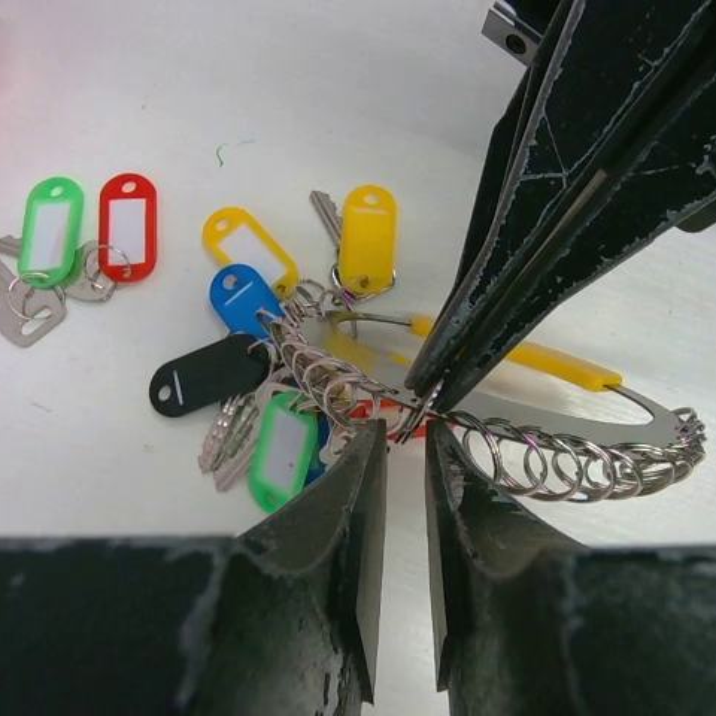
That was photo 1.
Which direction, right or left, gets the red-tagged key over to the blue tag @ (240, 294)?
Right.

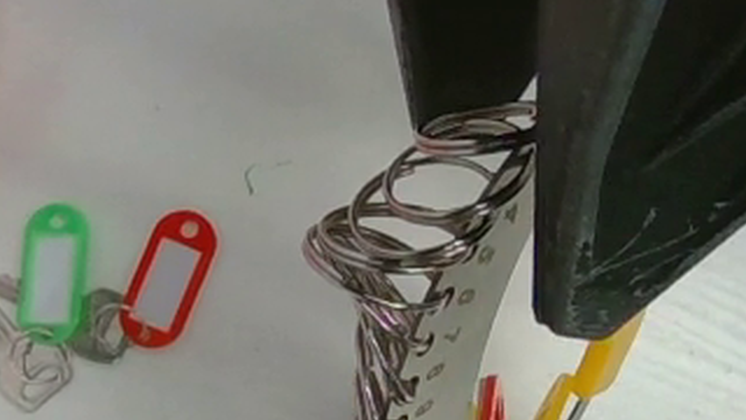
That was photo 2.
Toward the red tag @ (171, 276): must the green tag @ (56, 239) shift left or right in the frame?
Right.

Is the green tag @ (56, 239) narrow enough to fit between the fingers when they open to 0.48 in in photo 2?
No.

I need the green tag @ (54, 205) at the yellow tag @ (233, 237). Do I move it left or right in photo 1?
Right.

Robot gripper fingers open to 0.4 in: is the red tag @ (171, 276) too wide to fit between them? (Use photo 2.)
Yes.

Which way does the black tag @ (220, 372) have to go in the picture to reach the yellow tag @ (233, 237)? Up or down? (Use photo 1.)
Up.

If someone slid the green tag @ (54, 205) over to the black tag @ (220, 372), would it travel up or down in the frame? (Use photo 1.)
Down.

